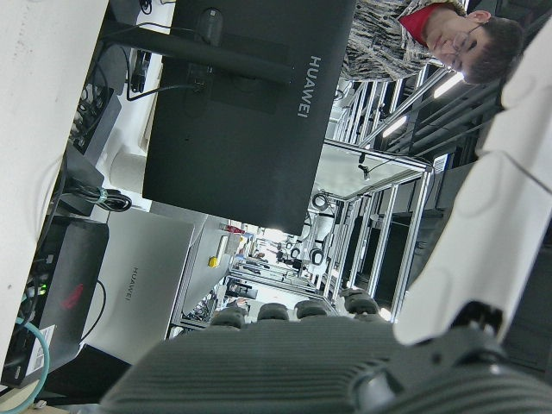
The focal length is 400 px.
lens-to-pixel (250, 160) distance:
73 centimetres.
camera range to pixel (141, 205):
106 centimetres.
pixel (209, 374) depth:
13 centimetres.
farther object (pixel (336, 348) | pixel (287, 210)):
Pixel (287, 210).
